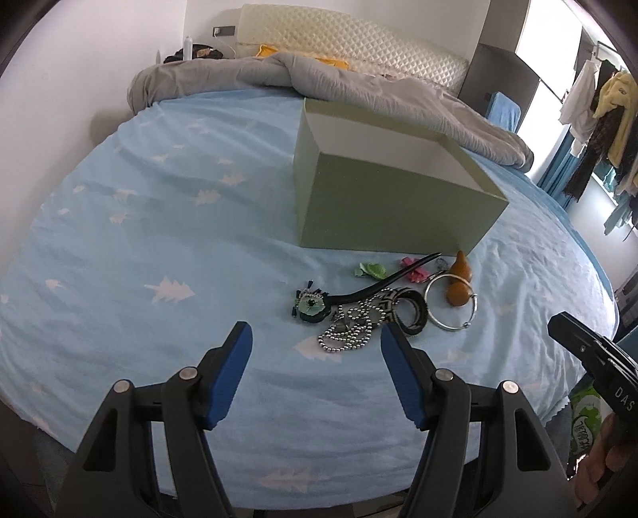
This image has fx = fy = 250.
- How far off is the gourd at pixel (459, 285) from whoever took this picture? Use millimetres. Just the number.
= 232
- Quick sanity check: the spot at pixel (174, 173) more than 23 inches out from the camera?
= No.
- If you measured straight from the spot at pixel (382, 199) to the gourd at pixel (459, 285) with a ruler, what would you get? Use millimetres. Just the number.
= 127
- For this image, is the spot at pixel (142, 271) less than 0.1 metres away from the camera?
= No.
